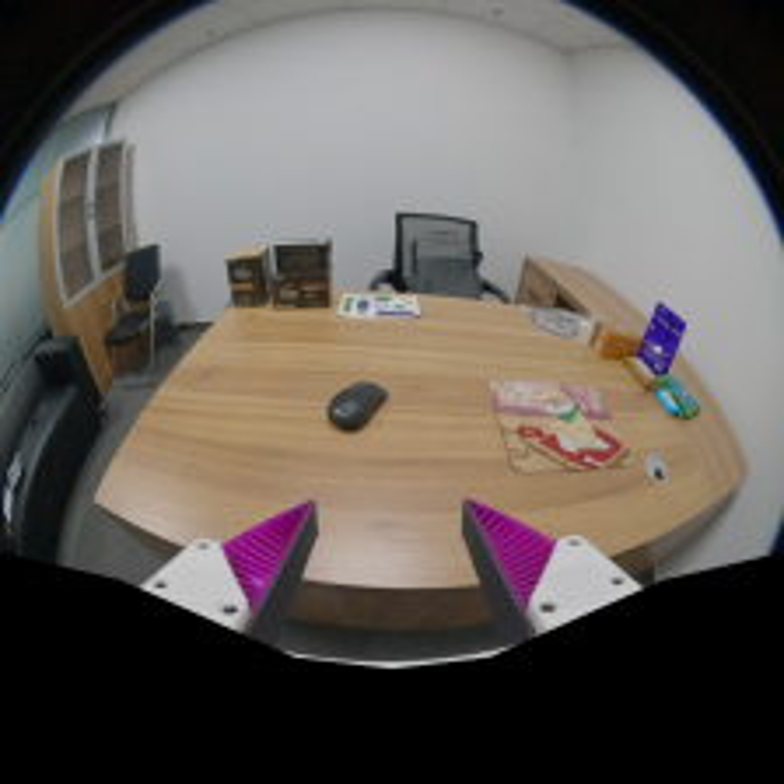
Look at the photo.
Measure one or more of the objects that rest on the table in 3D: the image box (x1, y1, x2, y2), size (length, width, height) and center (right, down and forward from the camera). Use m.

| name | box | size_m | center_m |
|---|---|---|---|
| black computer mouse | [326, 382, 388, 430] | [0.095, 0.056, 0.029] | [-0.053, 0.020, 0.458] |

